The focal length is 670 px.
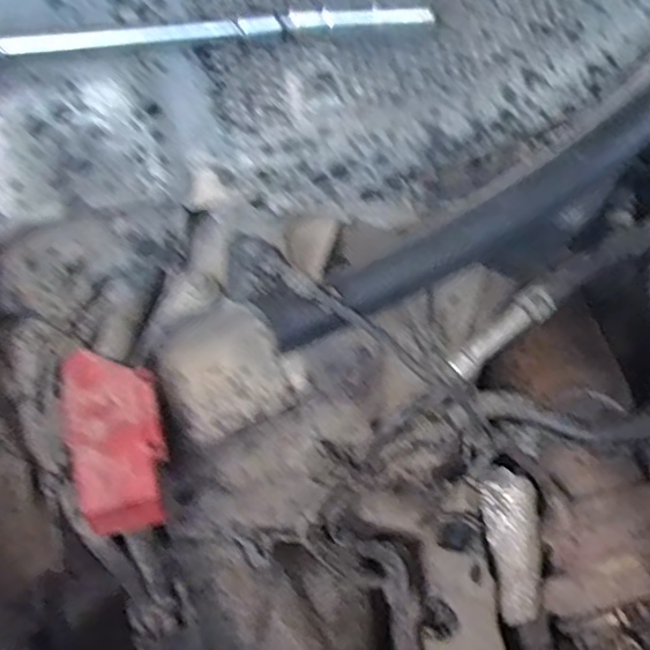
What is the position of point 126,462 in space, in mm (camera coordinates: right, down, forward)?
(-87, 60, 285)

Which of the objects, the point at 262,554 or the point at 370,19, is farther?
the point at 262,554

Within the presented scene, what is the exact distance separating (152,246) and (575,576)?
470mm

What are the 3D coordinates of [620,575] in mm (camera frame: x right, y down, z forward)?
(248, 211, 574)

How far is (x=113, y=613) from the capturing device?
33.4 centimetres

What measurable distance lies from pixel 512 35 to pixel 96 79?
0.222 meters

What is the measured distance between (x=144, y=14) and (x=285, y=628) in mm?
374

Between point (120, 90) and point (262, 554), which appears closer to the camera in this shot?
point (120, 90)

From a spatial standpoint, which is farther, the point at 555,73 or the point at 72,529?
the point at 555,73

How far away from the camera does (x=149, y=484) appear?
0.287 meters

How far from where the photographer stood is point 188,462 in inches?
13.22

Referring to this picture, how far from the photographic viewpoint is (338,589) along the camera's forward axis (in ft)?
1.580

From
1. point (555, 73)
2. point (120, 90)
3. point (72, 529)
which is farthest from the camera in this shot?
point (555, 73)

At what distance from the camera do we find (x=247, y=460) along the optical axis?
35.7 centimetres

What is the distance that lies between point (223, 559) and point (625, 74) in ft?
1.150

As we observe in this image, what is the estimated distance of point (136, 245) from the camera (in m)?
0.316

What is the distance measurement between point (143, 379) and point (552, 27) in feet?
0.950

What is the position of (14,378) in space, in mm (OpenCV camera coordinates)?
(-152, 26, 318)

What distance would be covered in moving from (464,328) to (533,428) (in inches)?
2.77

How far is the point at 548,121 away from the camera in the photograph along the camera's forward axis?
14.54 inches

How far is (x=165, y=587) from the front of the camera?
1.114 feet

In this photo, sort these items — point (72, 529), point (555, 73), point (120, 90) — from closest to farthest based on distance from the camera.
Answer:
point (72, 529) < point (120, 90) < point (555, 73)

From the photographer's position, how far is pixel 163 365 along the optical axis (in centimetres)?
33.0
